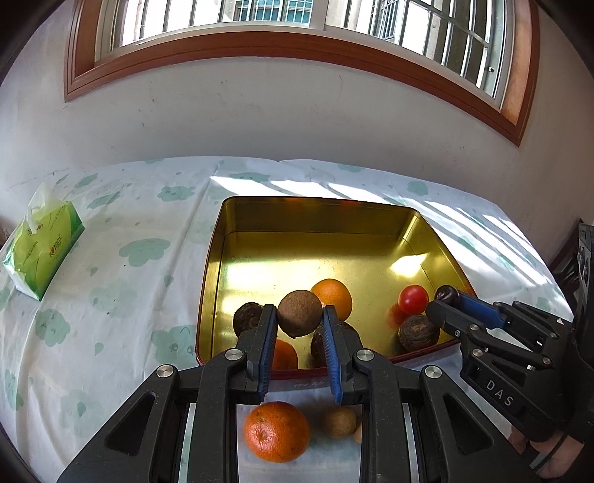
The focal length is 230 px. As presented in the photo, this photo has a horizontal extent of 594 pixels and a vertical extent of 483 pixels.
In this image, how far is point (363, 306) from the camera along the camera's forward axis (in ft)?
0.685

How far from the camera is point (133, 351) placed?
0.140 meters

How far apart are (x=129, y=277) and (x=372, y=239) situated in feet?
0.953

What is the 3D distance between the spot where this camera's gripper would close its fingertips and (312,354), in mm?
60

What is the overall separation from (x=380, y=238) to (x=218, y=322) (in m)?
0.220

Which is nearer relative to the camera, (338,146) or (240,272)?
(240,272)

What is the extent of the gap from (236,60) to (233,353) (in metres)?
0.565

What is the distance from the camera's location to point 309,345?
0.174m

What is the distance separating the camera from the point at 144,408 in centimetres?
4.7

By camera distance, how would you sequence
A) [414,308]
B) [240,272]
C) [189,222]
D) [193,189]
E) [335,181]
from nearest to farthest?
[414,308] < [240,272] < [189,222] < [193,189] < [335,181]

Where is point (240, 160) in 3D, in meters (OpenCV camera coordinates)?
(-0.110, -0.173, 0.403)

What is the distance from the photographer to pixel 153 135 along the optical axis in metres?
0.462

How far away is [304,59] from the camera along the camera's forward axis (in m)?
0.380

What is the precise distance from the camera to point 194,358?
0.496 feet

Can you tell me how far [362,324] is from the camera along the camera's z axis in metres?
0.194

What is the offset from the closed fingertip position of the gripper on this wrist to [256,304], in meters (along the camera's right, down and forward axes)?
(-0.032, 0.006, 0.038)

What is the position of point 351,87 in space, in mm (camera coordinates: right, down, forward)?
(125, -387, 429)

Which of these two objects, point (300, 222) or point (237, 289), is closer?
point (237, 289)

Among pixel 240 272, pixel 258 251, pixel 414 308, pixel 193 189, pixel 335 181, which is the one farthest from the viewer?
pixel 335 181

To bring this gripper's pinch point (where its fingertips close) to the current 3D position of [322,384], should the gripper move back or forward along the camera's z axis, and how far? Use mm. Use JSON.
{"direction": "forward", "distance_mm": 20}

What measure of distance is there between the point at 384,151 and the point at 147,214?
1.859 ft

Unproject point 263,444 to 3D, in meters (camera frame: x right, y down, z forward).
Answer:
(-0.020, 0.110, 0.094)

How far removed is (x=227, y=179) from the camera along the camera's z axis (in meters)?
0.352

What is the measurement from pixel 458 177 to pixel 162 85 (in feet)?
2.970

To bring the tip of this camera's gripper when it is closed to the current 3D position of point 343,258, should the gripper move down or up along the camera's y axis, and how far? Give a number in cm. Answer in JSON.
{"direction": "up", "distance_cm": 2.7}

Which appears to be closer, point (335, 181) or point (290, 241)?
point (290, 241)

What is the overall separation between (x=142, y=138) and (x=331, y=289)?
631 millimetres
